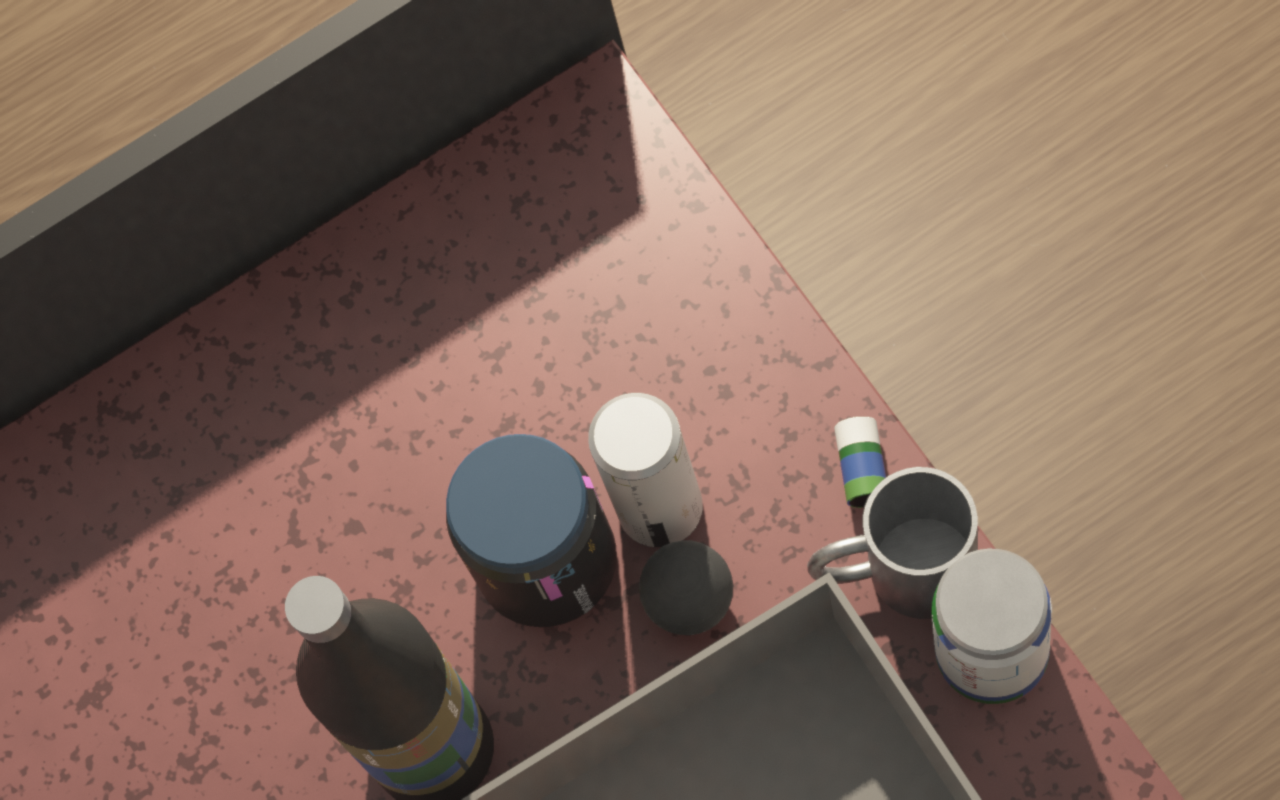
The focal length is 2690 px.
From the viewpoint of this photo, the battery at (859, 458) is 1.6 metres away.
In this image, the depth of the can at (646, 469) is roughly 1.5 metres.
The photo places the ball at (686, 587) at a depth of 1.6 metres.
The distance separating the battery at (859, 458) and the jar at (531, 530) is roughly 0.2 metres.
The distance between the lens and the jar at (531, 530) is 1.5 metres.
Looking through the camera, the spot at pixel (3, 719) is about 1.7 metres away.
